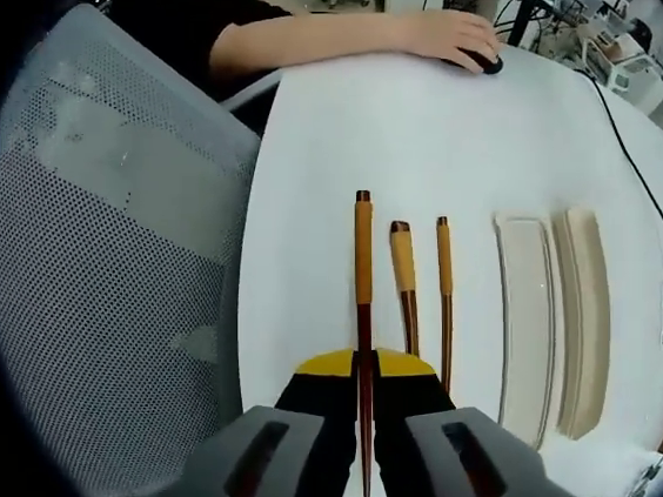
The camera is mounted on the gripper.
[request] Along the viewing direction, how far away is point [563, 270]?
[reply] 15.5 cm or so.
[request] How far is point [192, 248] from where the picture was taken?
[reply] 20.2 cm or so.
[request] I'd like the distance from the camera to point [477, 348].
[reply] About 15.9 cm from the camera.
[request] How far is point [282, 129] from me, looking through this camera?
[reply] It's roughly 23.9 cm from the lens.
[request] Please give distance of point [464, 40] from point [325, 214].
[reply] They're about 28.4 cm apart.
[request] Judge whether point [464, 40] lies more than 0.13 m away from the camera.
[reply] yes
